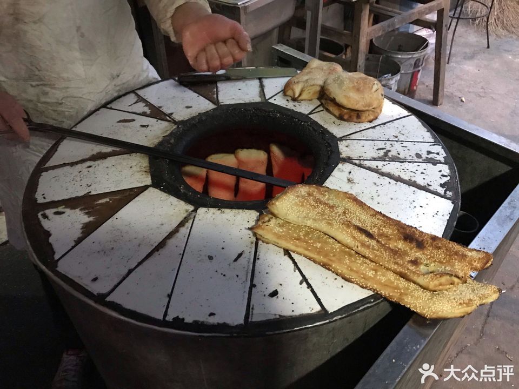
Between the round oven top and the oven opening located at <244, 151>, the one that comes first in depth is the round oven top.
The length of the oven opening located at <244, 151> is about 40 centimetres.
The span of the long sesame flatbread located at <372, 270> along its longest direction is 39 centimetres.
